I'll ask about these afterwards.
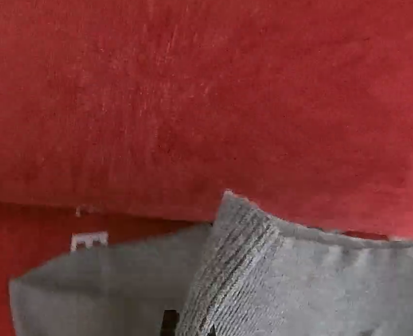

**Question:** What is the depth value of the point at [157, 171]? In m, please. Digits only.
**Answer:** 0.233

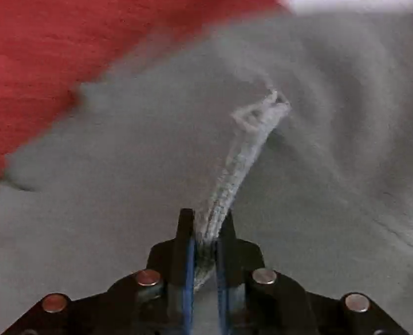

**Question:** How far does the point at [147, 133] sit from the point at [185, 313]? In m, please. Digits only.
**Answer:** 0.094

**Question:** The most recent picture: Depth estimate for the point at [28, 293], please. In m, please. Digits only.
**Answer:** 0.151

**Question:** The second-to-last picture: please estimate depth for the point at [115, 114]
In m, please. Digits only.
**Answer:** 0.182

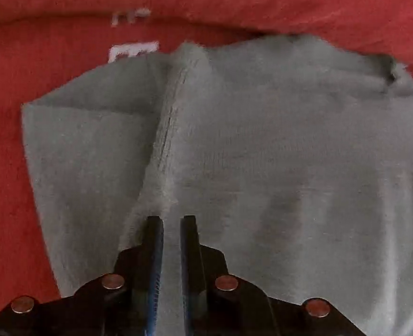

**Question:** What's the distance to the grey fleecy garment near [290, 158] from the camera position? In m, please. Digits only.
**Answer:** 0.172

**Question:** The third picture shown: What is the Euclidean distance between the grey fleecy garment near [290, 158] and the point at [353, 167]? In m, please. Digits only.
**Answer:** 0.050

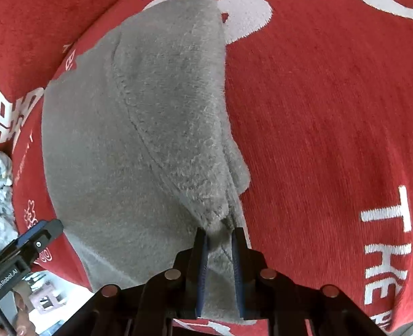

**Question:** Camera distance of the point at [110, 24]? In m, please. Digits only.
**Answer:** 0.227

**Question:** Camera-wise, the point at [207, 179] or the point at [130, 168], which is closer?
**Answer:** point at [207, 179]

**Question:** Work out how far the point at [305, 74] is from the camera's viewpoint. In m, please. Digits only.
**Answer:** 0.118

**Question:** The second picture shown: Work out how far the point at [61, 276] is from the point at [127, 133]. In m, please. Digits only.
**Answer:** 0.085

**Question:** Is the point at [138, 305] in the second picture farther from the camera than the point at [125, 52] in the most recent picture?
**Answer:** No

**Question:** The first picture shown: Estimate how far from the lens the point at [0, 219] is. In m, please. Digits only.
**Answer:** 0.231

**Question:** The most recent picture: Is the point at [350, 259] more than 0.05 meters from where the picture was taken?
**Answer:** Yes

